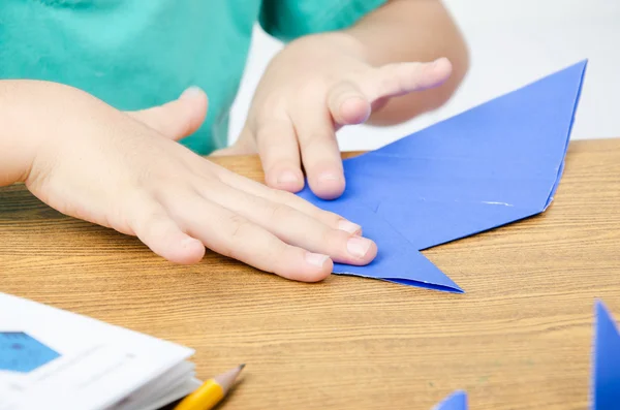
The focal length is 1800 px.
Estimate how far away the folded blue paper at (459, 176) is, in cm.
66.1
